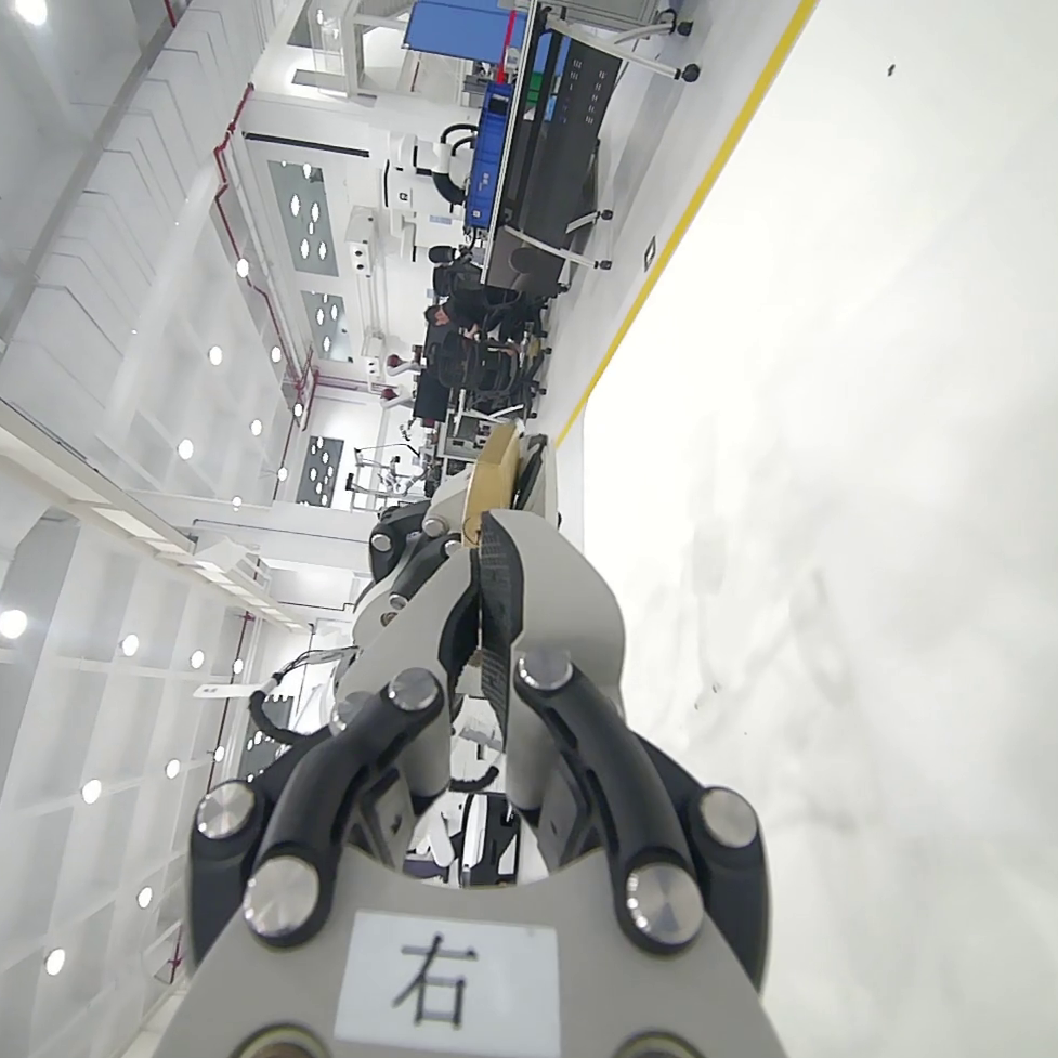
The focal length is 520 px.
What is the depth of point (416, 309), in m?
5.994
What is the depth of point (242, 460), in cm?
633.9
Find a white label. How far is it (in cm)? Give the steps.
Location: (422, 982)
Edges: (344, 975), (558, 995)
Size in pixels = √((558 - 344)² + (995 - 975)²) = 215 px
Actual size ≈ 2.1 cm
Depth = focal length × actual size / size in pixels = 520 × 2.1 / 215 = 5.1 cm
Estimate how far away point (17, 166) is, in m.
3.229
